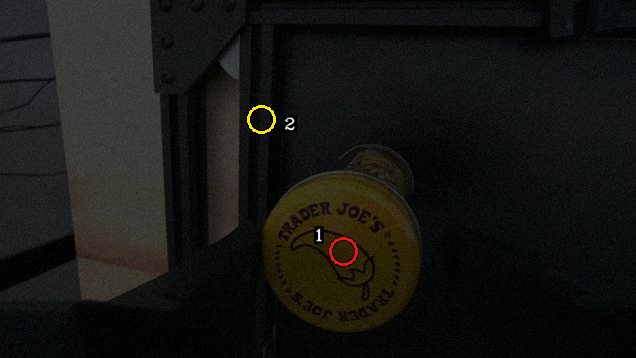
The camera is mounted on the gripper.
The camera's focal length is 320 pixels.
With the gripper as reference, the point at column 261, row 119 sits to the left.
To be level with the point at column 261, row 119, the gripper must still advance 9.2 cm.
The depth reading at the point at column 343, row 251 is 9.0 cm.
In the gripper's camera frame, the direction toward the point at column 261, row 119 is up.
